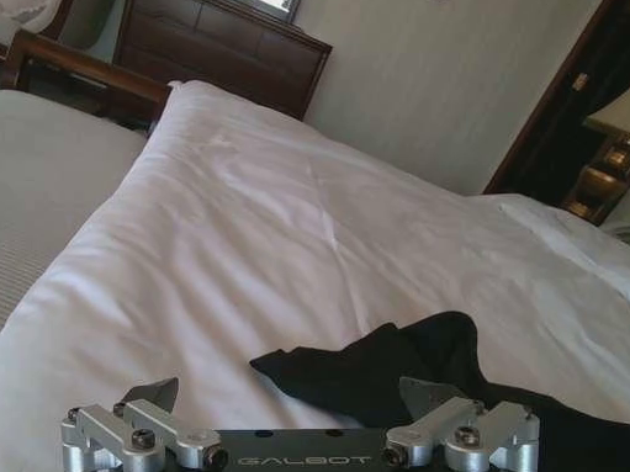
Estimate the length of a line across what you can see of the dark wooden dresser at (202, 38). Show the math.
Actual span ≈ 112.1 cm
Edge pixels: (124, 17), (320, 70)
Span in pixels = √((320 − 124)² + (70 − 17)²) = 203 px
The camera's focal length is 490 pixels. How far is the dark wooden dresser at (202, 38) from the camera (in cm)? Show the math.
Depth = focal length × actual span ÷ span in pixels = 490 × 112.1 ÷ 203 = 270.6 cm
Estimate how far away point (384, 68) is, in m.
3.225
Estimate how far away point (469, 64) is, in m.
3.229
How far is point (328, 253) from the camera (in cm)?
63.8
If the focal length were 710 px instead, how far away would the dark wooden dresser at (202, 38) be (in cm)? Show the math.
Depth = focal length × actual span ÷ span in pixels = 710 × 112.1 ÷ 203 = 392.1 cm
